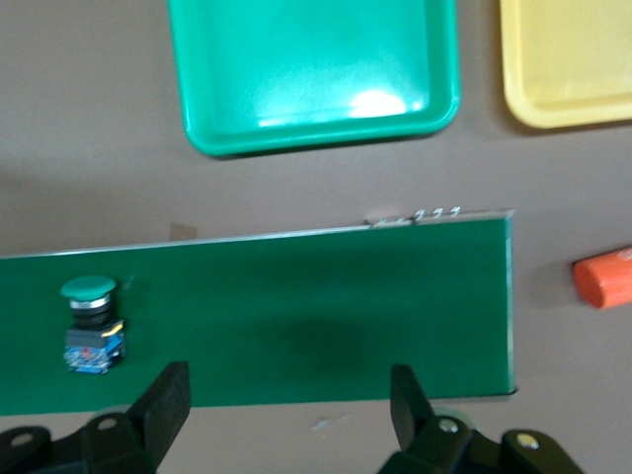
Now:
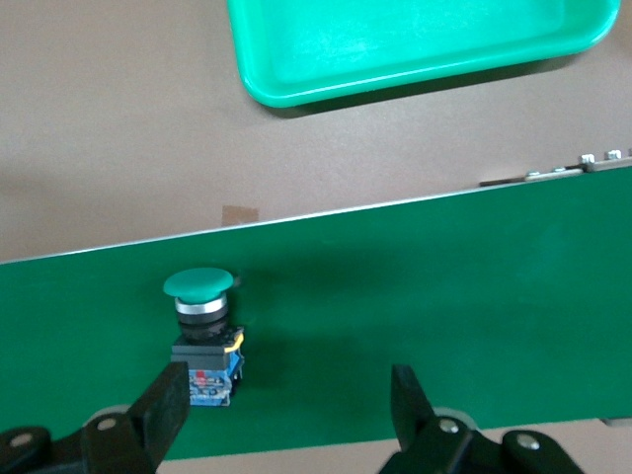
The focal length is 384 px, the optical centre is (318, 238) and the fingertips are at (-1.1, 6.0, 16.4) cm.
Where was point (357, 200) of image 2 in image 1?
[273, 226]
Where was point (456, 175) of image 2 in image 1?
[347, 212]
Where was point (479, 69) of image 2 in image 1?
[359, 138]
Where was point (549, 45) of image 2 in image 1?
[411, 125]
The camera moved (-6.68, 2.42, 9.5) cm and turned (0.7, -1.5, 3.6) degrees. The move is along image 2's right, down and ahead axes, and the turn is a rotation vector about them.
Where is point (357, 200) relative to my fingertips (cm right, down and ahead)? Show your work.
In image 1: (273, 226)
Lens distortion: small
With the camera's turn undone = (273, 226) rotated by (-0.7, 1.5, -3.6) degrees = (283, 233)
Disparity in x = 283 - 357 = -74 px
Pixels from centre = 283 - 318 = -35 px
Depth = (focal length * move right - pixels from centre * move ahead) / disparity = (384 * (-6.68) - (-35) * 9.5) / (-74) = (-2565.12 - (-332.5)) / (-74) = -2232.62 / (-74) = 30.2 cm
Right of the camera = (x - centre x) * depth / focal length = (357 - 318) * 30.2 / 384 = 3.1 cm
Down from the camera = (y - centre y) * depth / focal length = (200 - 238) * 30.2 / 384 = -3.0 cm
From the fingertips = (right, down, depth) - fingertips = (3.1, -3.0, 30.2) - (-1.1, 6.0, 16.4) = (4.2, -9.0, 13.8) cm
Would closing now pinch that exact spot? no
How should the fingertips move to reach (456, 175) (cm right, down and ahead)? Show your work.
In image 1: (347, 212)
Lens distortion: small
With the camera's turn undone = (347, 212) rotated by (-0.7, 1.5, -3.6) degrees = (356, 215)
Disparity in x = 356 - 456 = -100 px
Pixels from centre = 356 - 318 = 38 px
Depth = (focal length * move right - pixels from centre * move ahead) / disparity = (384 * (-6.68) - 38 * 9.5) / (-100) = (-2565.12 - 361) / (-100) = -2926.12 / (-100) = 29.3 cm
Right of the camera = (x - centre x) * depth / focal length = (456 - 318) * 29.3 / 384 = 10.5 cm
Down from the camera = (y - centre y) * depth / focal length = (175 - 238) * 29.3 / 384 = -4.8 cm
From the fingertips = (right, down, depth) - fingertips = (10.5, -4.8, 29.3) - (-1.1, 6.0, 16.4) = (11.6, -10.8, 12.9) cm
Would closing now pinch that exact spot? no
